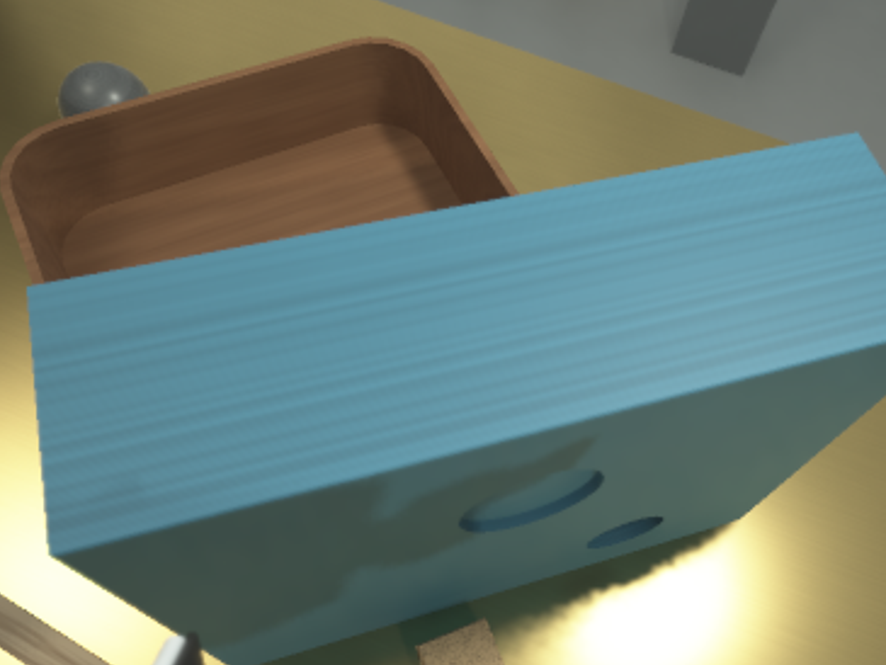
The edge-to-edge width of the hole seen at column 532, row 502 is 4 centimetres.
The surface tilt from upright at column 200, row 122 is 0 deg.
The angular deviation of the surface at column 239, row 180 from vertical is 89 deg.
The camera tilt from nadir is 31 deg.
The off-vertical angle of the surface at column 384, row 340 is 90 deg.
